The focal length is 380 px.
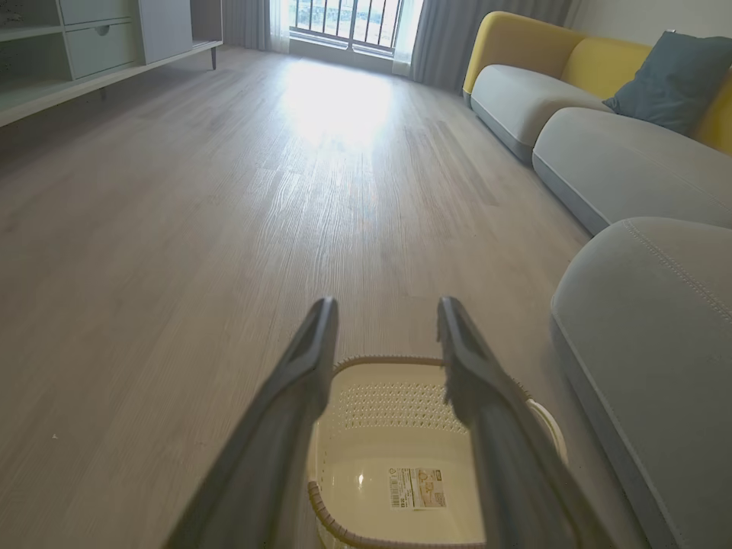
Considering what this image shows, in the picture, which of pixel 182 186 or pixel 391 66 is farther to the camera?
pixel 391 66

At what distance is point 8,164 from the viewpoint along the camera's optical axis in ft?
3.47

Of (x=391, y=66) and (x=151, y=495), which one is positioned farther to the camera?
(x=391, y=66)

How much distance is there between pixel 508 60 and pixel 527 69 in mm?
140

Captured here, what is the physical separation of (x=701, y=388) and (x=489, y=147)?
1738mm

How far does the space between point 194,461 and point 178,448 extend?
0.107 ft

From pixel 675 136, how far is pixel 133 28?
1.99 m

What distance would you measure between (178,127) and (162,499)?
135.3 centimetres

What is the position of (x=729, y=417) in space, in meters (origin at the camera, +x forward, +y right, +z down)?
(0.367, 0.399, 0.159)

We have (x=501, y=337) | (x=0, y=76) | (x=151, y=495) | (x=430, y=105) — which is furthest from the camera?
(x=430, y=105)

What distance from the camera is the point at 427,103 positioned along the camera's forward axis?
2.50 metres

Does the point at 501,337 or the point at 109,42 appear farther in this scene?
the point at 109,42

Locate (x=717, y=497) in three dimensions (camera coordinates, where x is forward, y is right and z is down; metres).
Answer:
(0.363, 0.383, 0.246)

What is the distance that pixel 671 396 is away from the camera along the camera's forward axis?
1.443 ft

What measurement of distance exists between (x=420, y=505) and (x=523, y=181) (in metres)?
1.44

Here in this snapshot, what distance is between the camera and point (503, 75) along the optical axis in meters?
2.05

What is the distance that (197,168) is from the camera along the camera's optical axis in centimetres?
120.1

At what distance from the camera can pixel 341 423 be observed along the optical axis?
56.0 centimetres

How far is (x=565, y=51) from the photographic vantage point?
2.25 meters

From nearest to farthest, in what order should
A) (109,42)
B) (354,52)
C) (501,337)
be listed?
(501,337), (109,42), (354,52)

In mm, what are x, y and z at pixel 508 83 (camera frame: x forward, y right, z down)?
(1935, 778, -1046)

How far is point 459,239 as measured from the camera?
110.6cm

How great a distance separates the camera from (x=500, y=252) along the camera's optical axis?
108.5 centimetres
